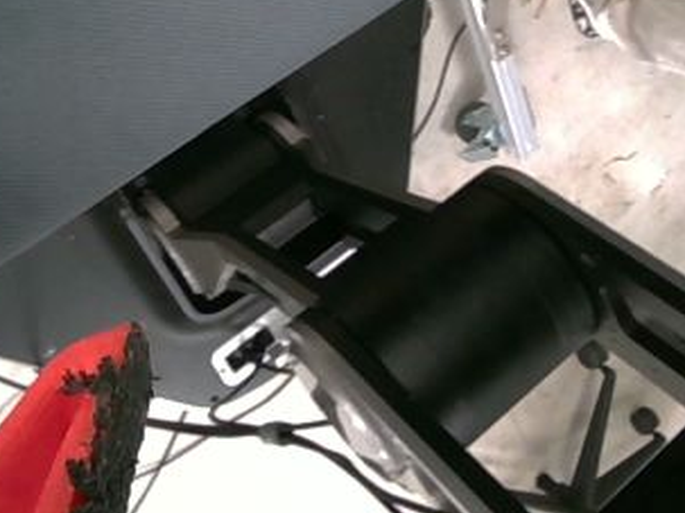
In this image, which is closer: the point at (276,236) or the point at (322,387)?
(a) the point at (276,236) (b) the point at (322,387)
Answer:
b
In this image, which is closer: the point at (292,333) or the point at (600,50)?
(a) the point at (292,333) (b) the point at (600,50)
Answer:
a
In this image, which is closer: the point at (175,369) or the point at (683,57)?
(a) the point at (683,57) (b) the point at (175,369)
Answer:
b
